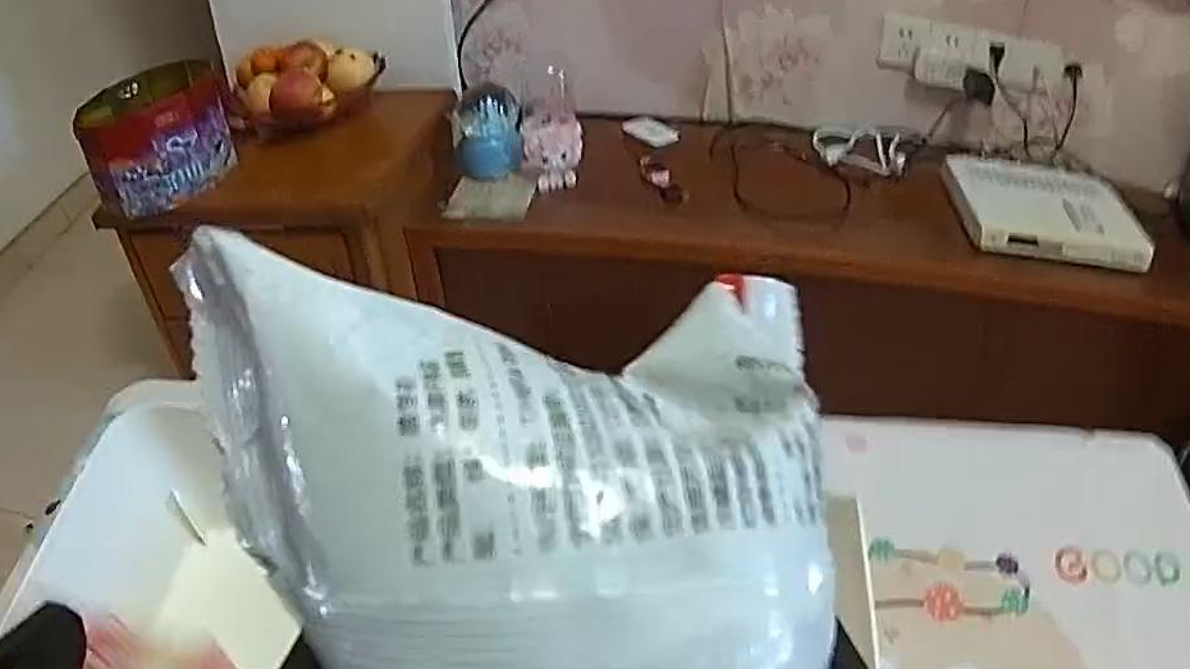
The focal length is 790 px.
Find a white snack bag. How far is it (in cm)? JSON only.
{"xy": [557, 585], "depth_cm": 8.4}
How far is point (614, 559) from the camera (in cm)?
8.5
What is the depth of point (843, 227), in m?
1.046
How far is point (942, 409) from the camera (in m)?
1.149
